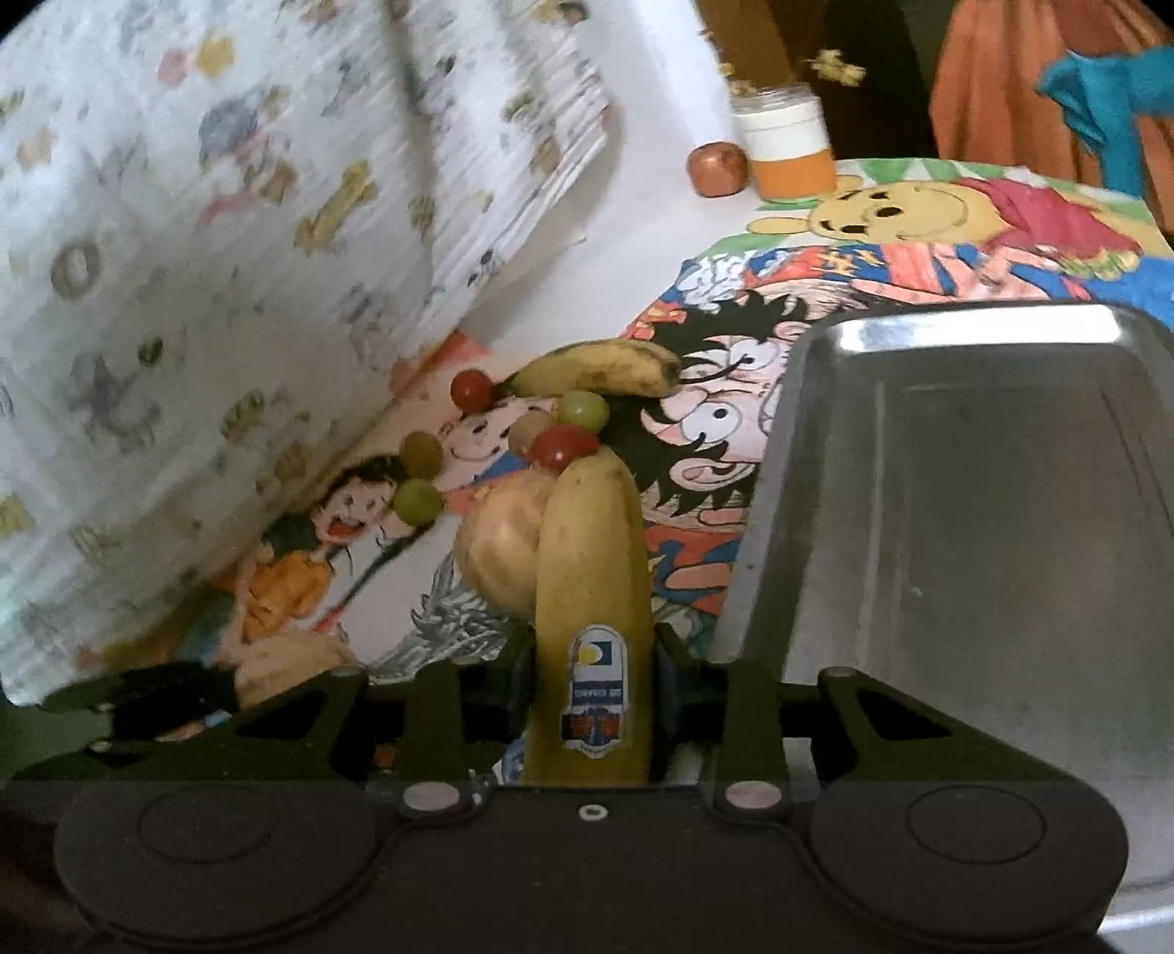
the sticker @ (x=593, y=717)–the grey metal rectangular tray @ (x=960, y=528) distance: 14 cm.
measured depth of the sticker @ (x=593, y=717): 11 cm.
